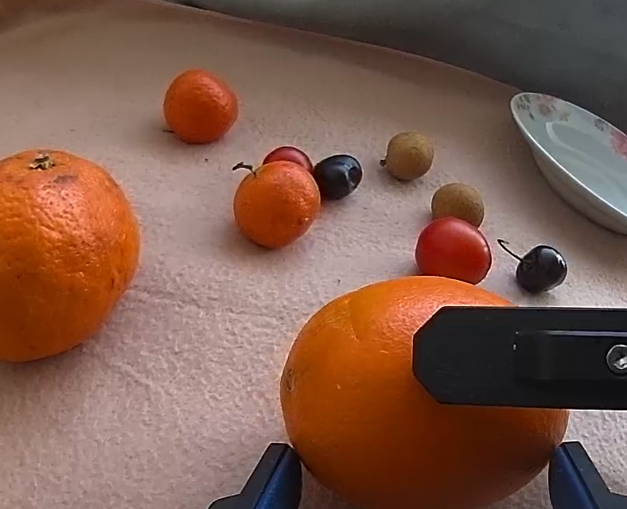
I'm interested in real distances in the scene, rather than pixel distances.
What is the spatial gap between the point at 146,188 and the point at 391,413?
165mm

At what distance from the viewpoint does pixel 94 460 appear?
12.5 centimetres

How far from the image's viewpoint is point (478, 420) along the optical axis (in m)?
0.094

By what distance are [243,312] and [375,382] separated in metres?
0.087

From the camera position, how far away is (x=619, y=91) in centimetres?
38.3

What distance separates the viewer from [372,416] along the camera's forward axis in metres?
0.098

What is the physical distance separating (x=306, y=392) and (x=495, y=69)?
0.366 meters

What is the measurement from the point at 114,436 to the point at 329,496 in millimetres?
67

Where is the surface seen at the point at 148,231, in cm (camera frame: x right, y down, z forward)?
(-6.9, -1.1, 19.7)

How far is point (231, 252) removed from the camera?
19.9cm

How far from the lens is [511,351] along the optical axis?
82mm

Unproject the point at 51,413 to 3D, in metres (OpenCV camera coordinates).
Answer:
(-0.085, 0.044, 0.132)

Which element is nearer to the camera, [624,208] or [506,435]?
[506,435]

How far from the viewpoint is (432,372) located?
8.9cm

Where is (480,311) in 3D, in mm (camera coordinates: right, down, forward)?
(31, 10, 87)

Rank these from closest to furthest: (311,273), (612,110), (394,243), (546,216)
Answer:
(311,273)
(394,243)
(546,216)
(612,110)

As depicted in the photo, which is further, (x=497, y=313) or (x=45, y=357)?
(x=45, y=357)

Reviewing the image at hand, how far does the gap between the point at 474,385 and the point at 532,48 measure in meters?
0.368

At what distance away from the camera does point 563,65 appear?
0.369 m

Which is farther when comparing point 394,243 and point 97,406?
point 394,243

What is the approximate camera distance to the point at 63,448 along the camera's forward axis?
0.125m

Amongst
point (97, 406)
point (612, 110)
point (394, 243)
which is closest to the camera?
point (97, 406)

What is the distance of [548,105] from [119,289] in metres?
0.364
